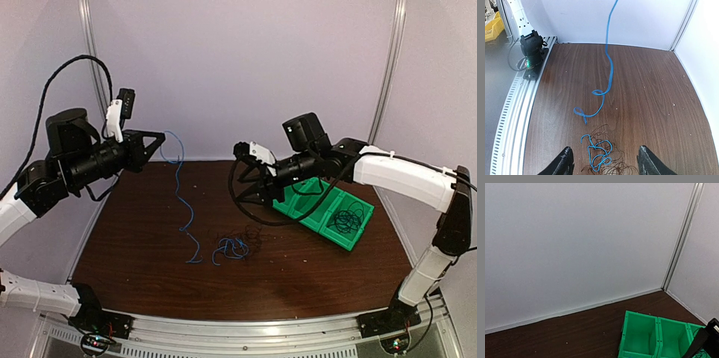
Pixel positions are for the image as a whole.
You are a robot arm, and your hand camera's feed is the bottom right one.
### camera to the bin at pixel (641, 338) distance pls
638mm

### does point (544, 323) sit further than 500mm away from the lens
yes

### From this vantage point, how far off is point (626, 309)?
786mm

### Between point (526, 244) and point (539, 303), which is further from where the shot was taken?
point (539, 303)

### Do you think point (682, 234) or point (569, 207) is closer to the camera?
point (569, 207)

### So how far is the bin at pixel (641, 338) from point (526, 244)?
517mm

